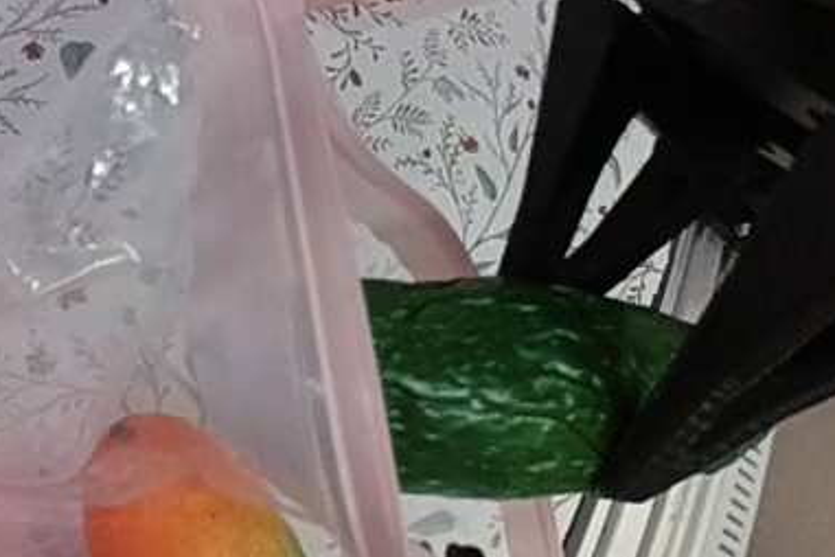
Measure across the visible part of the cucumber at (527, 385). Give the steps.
True size ≈ 3.7 cm
Edges: (527, 283), (527, 496)
Size in pixels = 496 − 283 = 213 px
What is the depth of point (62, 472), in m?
0.27
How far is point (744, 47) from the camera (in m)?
0.12
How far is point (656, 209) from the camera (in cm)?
16.7
